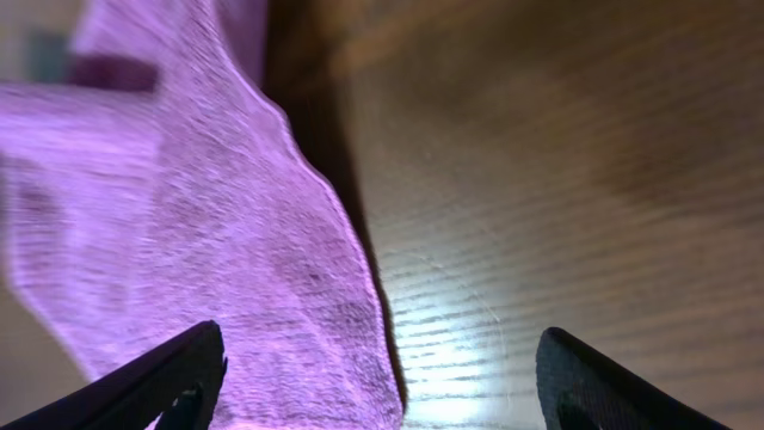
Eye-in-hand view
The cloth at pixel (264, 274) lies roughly 11.5 cm from the fingertips.
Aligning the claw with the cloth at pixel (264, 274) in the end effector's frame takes 5.8 cm left and 3.8 cm down.
